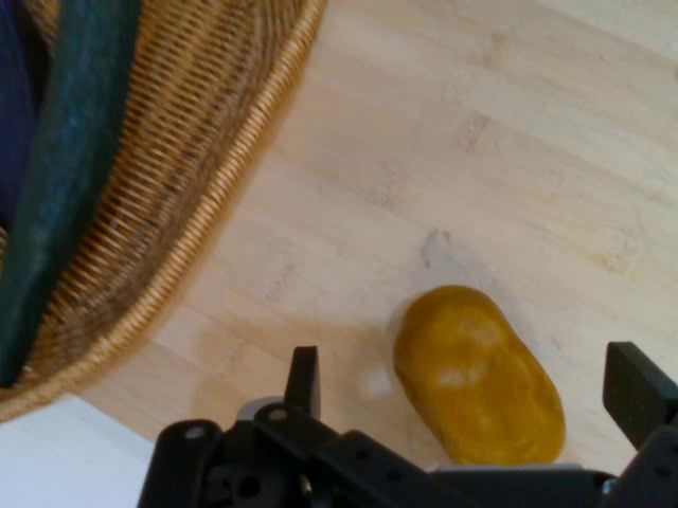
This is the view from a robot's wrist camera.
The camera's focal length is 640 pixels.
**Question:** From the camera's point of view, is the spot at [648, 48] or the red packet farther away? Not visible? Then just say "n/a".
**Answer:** n/a

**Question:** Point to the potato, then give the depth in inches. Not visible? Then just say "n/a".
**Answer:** [478, 376], 11 inches

